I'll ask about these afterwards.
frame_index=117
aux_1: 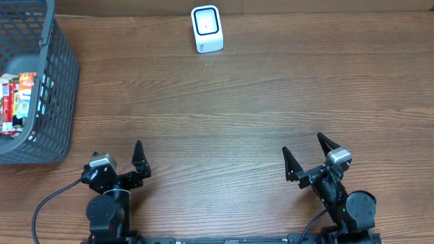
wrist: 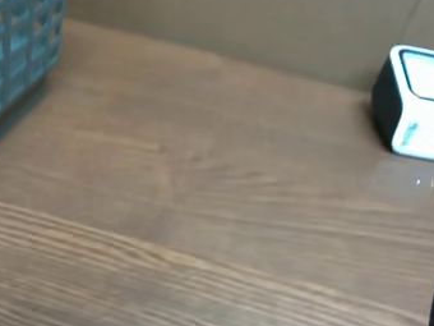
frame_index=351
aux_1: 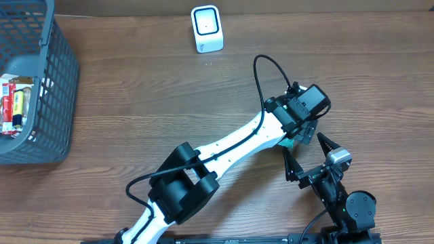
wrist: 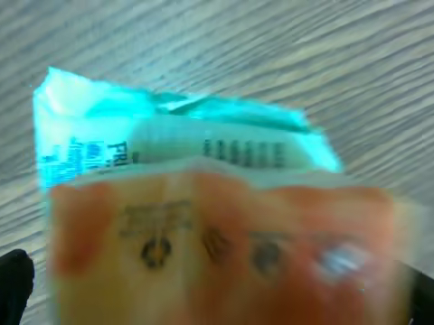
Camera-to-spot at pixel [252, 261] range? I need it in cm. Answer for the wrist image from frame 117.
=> From the lens, the spot at pixel [252, 261] is about 32.3 cm away.
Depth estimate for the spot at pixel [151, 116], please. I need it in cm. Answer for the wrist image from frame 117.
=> Looking through the camera, the spot at pixel [151, 116] is about 44.8 cm away.
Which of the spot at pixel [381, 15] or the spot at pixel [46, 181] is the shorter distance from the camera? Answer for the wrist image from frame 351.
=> Of the spot at pixel [381, 15] and the spot at pixel [46, 181], the lower depth value goes to the spot at pixel [46, 181].
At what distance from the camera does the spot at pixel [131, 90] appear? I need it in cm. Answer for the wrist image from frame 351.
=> The range from the camera to the spot at pixel [131, 90] is 16.8 cm.
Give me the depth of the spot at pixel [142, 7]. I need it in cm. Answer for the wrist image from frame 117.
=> From the lens, the spot at pixel [142, 7] is about 60.6 cm away.
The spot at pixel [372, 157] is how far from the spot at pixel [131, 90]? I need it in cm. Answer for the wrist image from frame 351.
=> The distance separating the spot at pixel [131, 90] and the spot at pixel [372, 157] is roughly 15.3 cm.
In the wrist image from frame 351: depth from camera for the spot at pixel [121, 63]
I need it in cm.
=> Looking through the camera, the spot at pixel [121, 63] is about 16.7 cm away.
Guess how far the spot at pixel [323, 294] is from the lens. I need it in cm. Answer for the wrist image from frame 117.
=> Seen from the camera, the spot at pixel [323, 294] lies at a depth of 31.3 cm.
